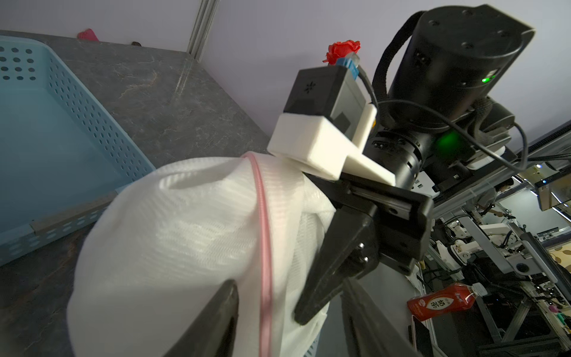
Operator: What's the left-right and up-down distance between where the gripper is pointing and the bag near [173, 238] in cm?
Robot: 5 centimetres left and 3 centimetres up
Operator: Exercise: find the lateral displacement from the fingertips to the blue perforated basket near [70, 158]. Use cm.
Robot: 36 centimetres left
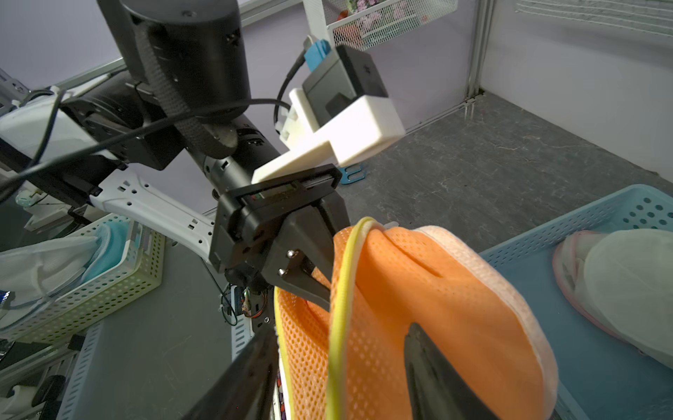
Operator: What's the left-right and up-down distance between where the gripper is pointing and the pale blue perforated plastic basket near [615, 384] in cm?
Robot: 35 centimetres right and 24 centimetres down
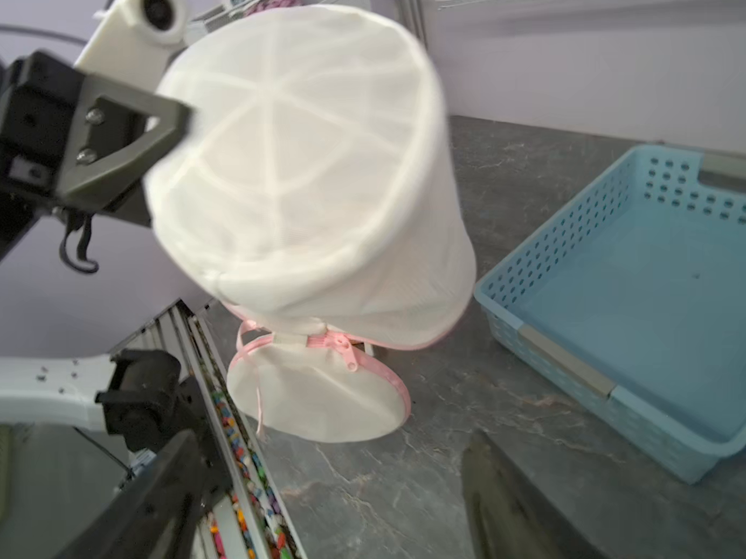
Operator: What's the left-right and up-down distance between where the gripper is pointing and the laundry bag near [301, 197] in cm?
Robot: 1 centimetre left and 4 centimetres up
